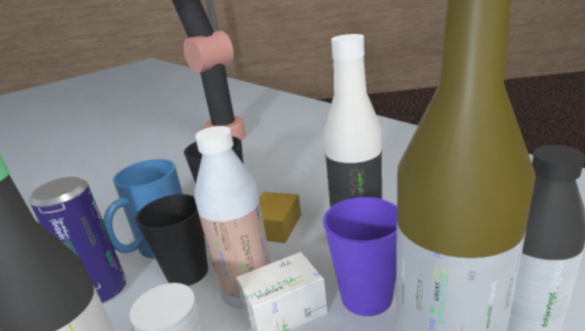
Please tell me the depth of the bottle at (41, 296) as seen from the camera. A rough figure will do. Use a full sentence.
The depth at the bottle at (41, 296) is 0.26 m.

Pixel (484, 314) vs pixel (272, 282), which is nearer the lens? Use a full sentence.
Between pixel (272, 282) and pixel (484, 314), the nearer to the camera turns out to be pixel (484, 314).

Pixel (184, 324) or pixel (128, 154): which one is farther away from the camera? Use a full sentence.
Between pixel (184, 324) and pixel (128, 154), the object deeper in the scene is pixel (128, 154).

camera to pixel (371, 304) distance pls
A rough figure will do. Use a full sentence.
Pixel (371, 304) has a depth from the camera of 0.39 m.

Give the depth of pixel (104, 282) relative to the camera. A rough figure will do. Use a full sentence.
Pixel (104, 282) appears at a camera distance of 0.44 m.

Find out if pixel (227, 294) is farther than 0.73 m from the camera
Return a boolean.
False

